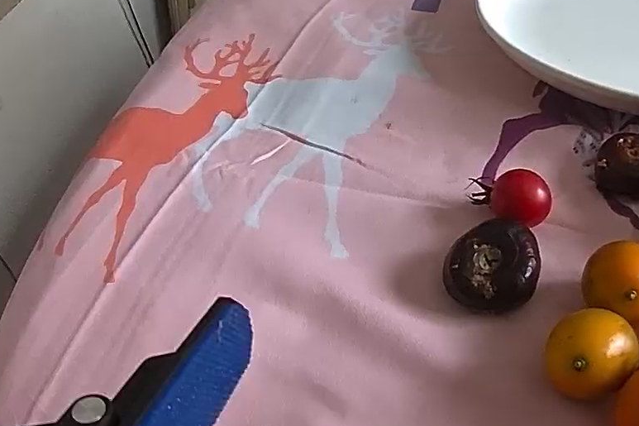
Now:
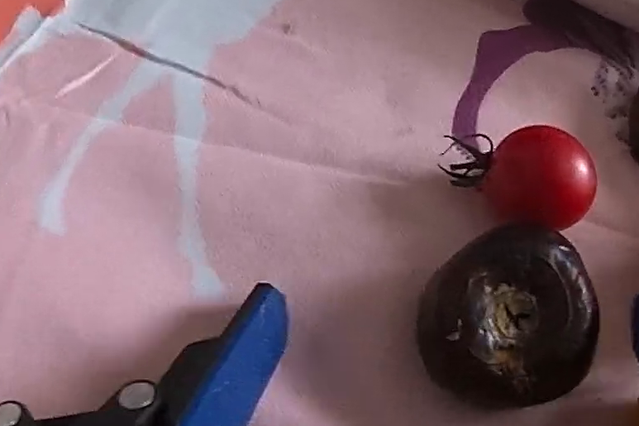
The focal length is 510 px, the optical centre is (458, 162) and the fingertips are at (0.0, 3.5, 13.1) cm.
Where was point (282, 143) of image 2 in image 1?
[384, 188]
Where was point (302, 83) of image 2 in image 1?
[397, 156]
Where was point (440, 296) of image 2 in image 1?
[453, 253]
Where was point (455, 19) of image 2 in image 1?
[491, 113]
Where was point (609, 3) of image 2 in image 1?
[590, 94]
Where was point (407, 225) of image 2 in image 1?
[448, 226]
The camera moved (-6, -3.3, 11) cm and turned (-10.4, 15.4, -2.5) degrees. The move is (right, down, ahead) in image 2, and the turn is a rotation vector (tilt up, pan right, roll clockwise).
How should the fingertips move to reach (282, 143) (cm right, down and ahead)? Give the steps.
In image 1: (384, 188)
Lens distortion: small
Without the rotation = (384, 188) rotated by (10.4, -15.4, 2.5) degrees = (234, 86)
Parallax in y = 86 - 143 = -57 px
Pixels from centre = 86 - 162 = -76 px
Depth = (focal length · move down - pixels from centre · move ahead) / parallax = (510 · (-3.3) - (-76) · 11) / (-57) = (-1683 - (-836)) / (-57) = -847 / (-57) = 14.9 cm
Right of the camera ≈ -5.3 cm
Down from the camera ≈ -0.6 cm
From the fingertips = (right, down, depth) - fingertips = (-5.3, -0.6, 14.9) - (0.0, 3.5, 13.1) = (-5.3, -4.1, 1.8) cm
Is that point where the fingertips would close? no
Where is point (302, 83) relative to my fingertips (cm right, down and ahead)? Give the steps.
In image 1: (397, 156)
Lens distortion: too large to triangulate
Depth ≈ 15.9 cm
Right of the camera ≈ -5.1 cm
Down from the camera ≈ -2.6 cm
From the fingertips = (right, down, depth) - fingertips = (-5.1, -2.6, 15.9) - (0.0, 3.5, 13.1) = (-5.1, -6.1, 2.8) cm
Is that point where the fingertips would close? no
